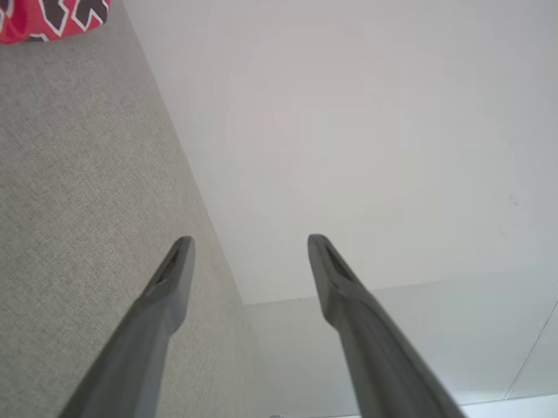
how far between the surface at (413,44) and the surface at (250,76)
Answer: 26.7 centimetres
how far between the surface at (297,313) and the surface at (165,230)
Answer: 70.0 centimetres
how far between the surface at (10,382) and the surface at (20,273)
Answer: 5.3 centimetres
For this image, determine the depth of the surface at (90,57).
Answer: 22.0 centimetres
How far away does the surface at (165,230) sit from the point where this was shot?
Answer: 28.7 centimetres
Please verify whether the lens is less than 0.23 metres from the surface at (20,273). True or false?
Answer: true
